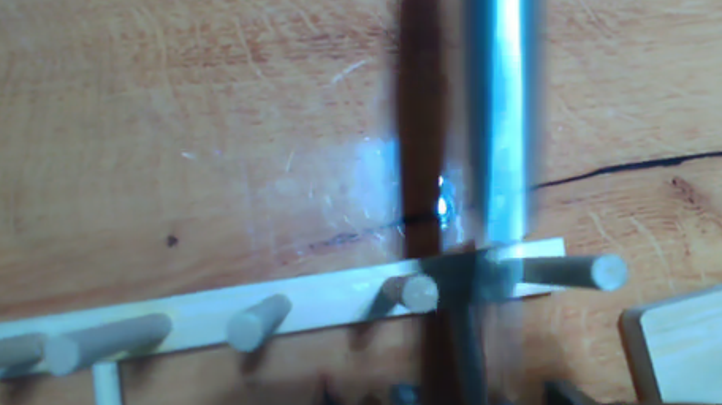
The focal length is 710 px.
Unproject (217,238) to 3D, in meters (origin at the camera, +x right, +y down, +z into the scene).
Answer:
(-0.055, 0.014, 0.275)

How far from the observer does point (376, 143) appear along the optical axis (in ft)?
0.923

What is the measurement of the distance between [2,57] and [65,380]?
0.415 ft

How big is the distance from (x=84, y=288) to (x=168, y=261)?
3.3 centimetres

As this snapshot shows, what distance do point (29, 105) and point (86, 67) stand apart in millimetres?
26

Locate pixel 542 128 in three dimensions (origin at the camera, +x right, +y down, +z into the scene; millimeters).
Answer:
(71, -29, 284)

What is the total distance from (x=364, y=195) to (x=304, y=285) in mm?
45

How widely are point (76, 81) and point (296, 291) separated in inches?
4.71

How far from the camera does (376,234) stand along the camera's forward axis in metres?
0.277

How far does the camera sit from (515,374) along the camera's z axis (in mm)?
273

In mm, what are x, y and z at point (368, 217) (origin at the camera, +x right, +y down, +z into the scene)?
(3, 6, 278)

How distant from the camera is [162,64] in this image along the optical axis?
28.2 cm

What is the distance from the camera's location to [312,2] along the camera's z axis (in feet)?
0.942

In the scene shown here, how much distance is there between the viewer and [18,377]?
0.873 ft

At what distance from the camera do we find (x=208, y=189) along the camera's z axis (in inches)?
10.90

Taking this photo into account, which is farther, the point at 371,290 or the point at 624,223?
the point at 624,223

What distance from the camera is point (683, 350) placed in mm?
259

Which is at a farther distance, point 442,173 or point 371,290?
point 442,173

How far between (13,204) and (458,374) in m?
0.182

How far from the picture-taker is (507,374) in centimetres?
27.3
